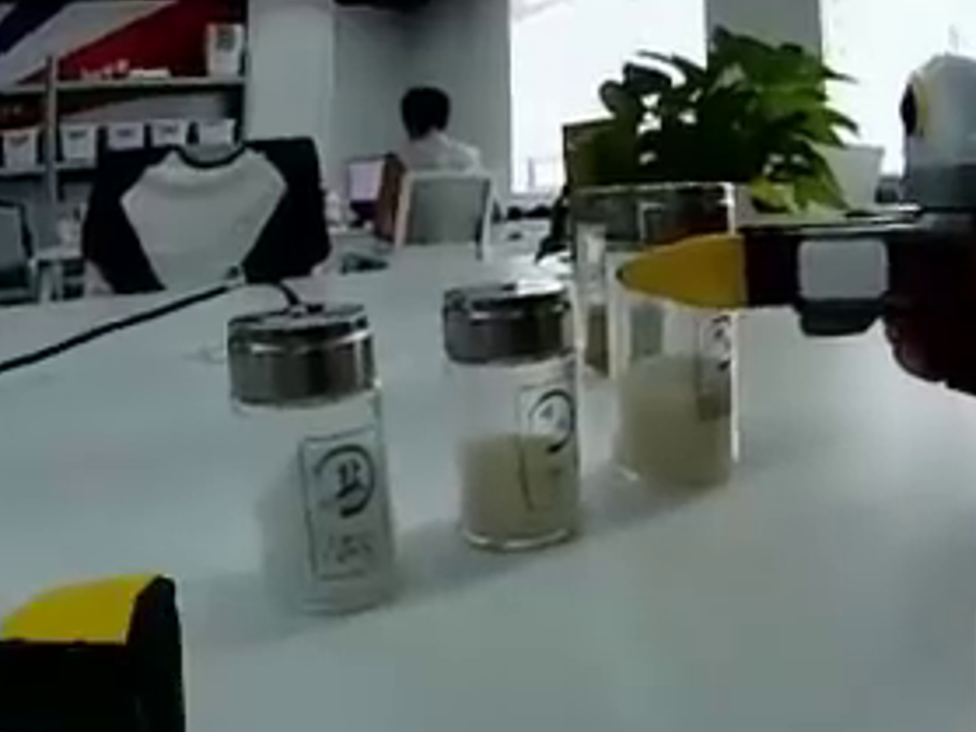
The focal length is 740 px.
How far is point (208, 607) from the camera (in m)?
0.189
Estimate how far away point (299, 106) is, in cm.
488.9
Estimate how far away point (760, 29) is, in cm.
289.6
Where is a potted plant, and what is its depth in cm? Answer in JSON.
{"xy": [746, 117], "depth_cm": 101.5}
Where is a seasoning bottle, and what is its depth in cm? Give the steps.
Position in the image: (512, 355)
Opposite edges: (461, 420), (576, 410)
Size in pixels = sqrt((576 - 461)**2 + (420 - 410)**2) = 115 px
Physical size ~ 3.8 cm
Depth = focal length * physical size / size in pixels = 740 * 3.8 / 115 = 24.5 cm
